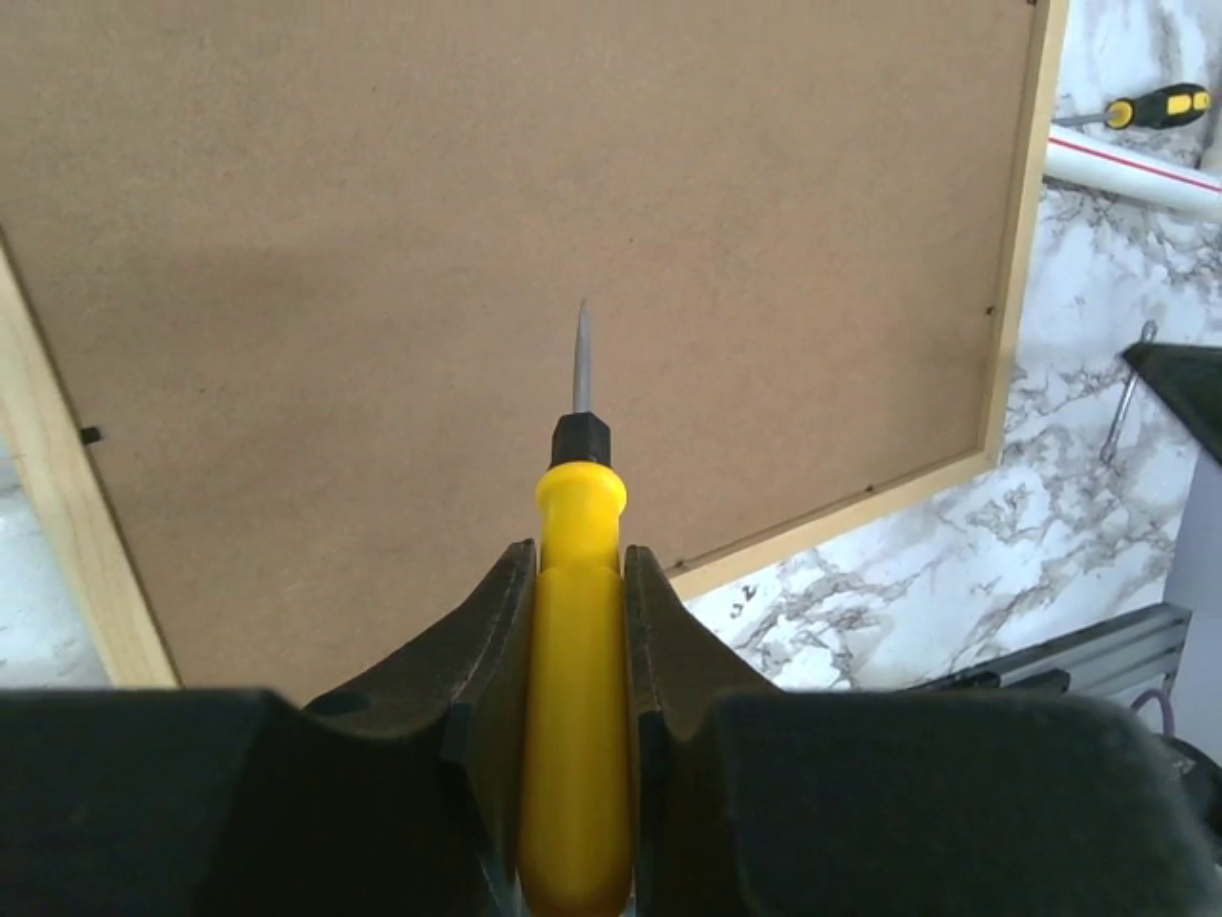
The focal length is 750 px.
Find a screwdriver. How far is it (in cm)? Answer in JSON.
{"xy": [575, 831], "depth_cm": 5.6}
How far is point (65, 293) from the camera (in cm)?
19.0
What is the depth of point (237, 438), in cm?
22.4
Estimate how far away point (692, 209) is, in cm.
28.2
